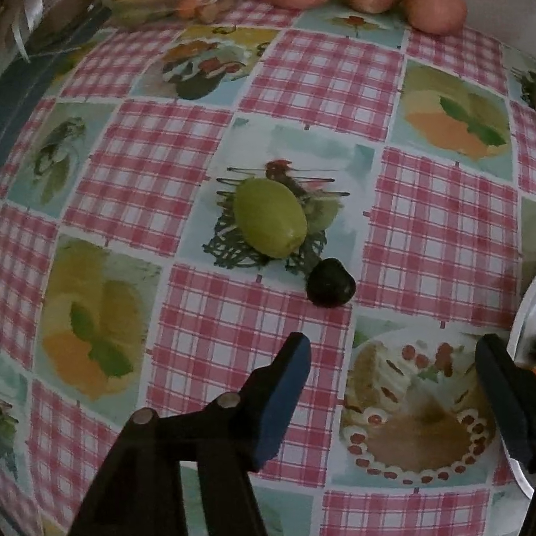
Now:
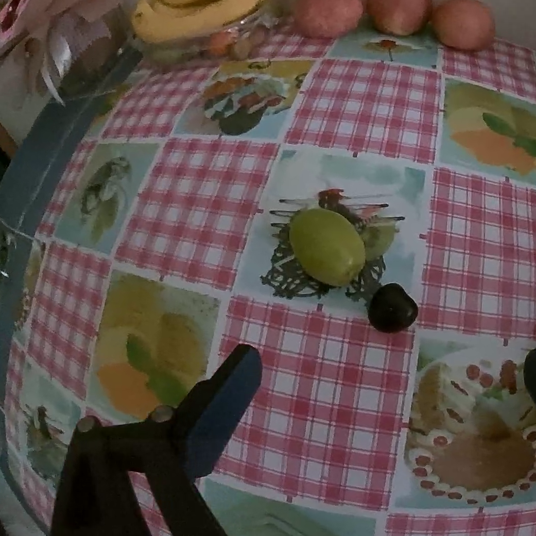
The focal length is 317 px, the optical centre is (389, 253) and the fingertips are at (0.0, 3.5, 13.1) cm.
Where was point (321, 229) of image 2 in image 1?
[266, 201]
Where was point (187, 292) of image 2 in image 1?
[130, 259]
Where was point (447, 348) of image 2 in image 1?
[383, 327]
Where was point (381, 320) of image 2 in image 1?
[319, 294]
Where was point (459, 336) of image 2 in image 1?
[396, 316]
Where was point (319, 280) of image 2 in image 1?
[260, 251]
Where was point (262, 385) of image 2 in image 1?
[200, 356]
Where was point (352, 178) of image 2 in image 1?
[302, 151]
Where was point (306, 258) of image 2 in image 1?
[248, 229]
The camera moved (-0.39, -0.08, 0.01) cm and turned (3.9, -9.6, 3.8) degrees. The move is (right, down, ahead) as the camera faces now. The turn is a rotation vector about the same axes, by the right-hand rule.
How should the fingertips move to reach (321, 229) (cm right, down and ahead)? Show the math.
Match in image 1: (266, 201)
Lens distortion: small
Corrected for the turn = (266, 201) rotated by (-3.9, 9.6, -3.8) degrees = (322, 231)
Parallax in y = 231 - 229 = 2 px, too small to triangulate
Depth by eye ≈ 17.4 cm
Right of the camera = (x - centre x) * depth / focal length = (321 - 389) * 17.4 / 317 = -3.7 cm
Down from the camera = (y - centre y) * depth / focal length = (229 - 253) * 17.4 / 317 = -1.3 cm
Offset = (right, down, depth) - fingertips = (-3.7, -1.3, 17.4) - (0.0, 3.5, 13.1) = (-3.7, -4.8, 4.3) cm
Would the fingertips close on that exact spot? no
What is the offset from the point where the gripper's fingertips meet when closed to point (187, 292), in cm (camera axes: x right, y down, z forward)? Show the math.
Match in image 1: (130, 259)
Lens distortion: too large to triangulate
Depth by eye ≈ 18.4 cm
Right of the camera ≈ -13.9 cm
Down from the camera ≈ 2.7 cm
Offset = (right, down, depth) - fingertips = (-13.9, 2.7, 18.4) - (0.0, 3.5, 13.1) = (-13.9, -0.8, 5.3) cm
Would the fingertips close on that exact spot? no
